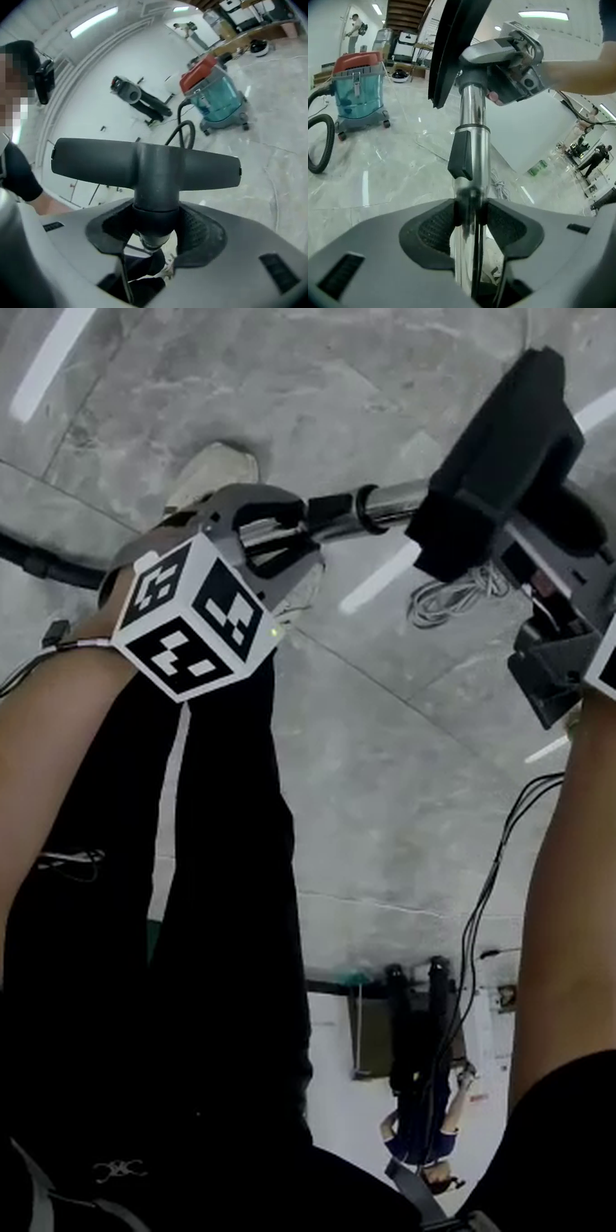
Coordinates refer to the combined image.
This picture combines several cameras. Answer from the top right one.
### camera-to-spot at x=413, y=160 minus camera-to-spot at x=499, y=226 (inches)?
Behind the spot at x=499, y=226, at a greater camera distance, sits the spot at x=413, y=160, by 14.4 in.

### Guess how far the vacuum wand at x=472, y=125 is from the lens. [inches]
In camera coordinates, the vacuum wand at x=472, y=125 has a depth of 4.4 in.

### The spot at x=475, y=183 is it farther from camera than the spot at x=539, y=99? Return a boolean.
False

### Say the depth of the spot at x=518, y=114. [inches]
Measured from the camera, the spot at x=518, y=114 is 24.1 in away.

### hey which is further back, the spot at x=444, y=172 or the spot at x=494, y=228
Of the two, the spot at x=444, y=172 and the spot at x=494, y=228, the farther is the spot at x=444, y=172.

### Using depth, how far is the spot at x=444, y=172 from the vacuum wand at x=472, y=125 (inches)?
The actual distance between the spot at x=444, y=172 and the vacuum wand at x=472, y=125 is close to 15.3 in.

